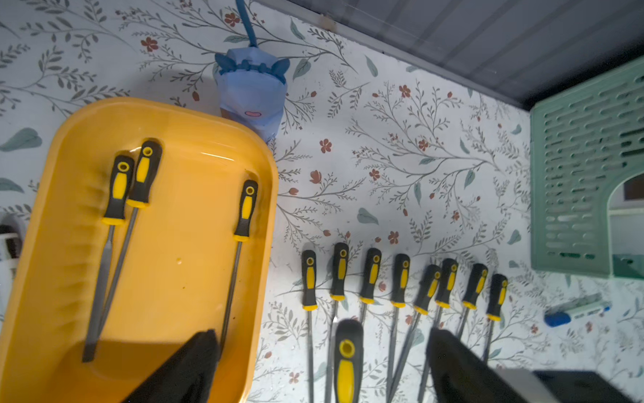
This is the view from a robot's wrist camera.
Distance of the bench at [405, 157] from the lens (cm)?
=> About 34 cm.
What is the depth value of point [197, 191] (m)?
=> About 0.25 m.
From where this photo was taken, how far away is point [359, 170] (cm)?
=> About 31 cm.
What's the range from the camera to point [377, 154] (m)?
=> About 0.32 m.
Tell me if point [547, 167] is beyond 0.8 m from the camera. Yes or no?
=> No.
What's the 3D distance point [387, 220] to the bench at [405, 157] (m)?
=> About 0.09 m.
